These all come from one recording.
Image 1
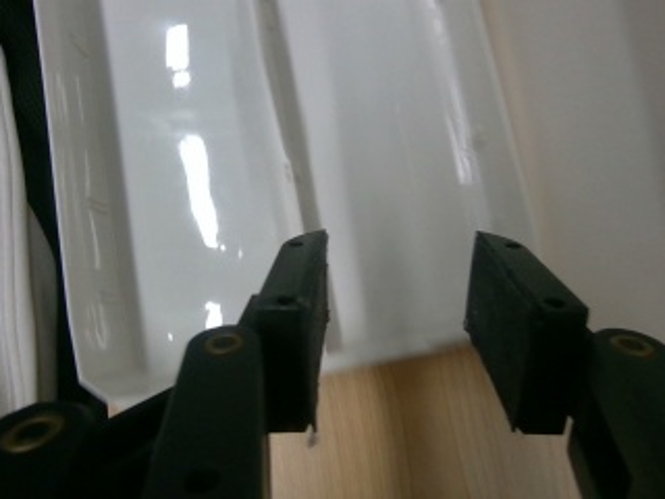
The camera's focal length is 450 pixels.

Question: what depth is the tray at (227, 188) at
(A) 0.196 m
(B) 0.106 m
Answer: A

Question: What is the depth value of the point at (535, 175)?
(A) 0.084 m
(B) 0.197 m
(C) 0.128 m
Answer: B

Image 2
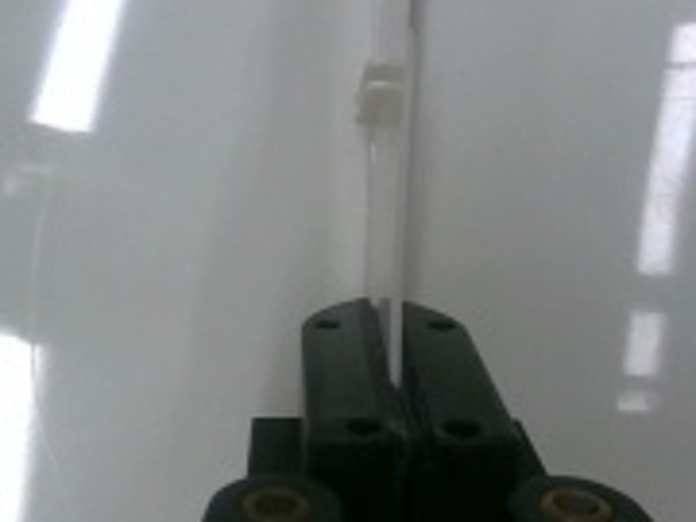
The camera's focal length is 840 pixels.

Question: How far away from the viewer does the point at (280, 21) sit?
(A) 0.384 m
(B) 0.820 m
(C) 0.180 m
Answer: C

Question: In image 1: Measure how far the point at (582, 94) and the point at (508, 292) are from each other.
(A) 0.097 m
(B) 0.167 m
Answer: B

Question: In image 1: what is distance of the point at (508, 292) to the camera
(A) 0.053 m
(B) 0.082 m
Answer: B

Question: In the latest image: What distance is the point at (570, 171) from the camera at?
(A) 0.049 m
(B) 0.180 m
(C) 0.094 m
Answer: B

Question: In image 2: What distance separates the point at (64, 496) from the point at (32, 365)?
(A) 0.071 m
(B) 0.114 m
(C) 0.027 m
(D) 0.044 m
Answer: C

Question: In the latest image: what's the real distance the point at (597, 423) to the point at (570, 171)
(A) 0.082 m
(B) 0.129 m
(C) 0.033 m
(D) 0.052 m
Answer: D

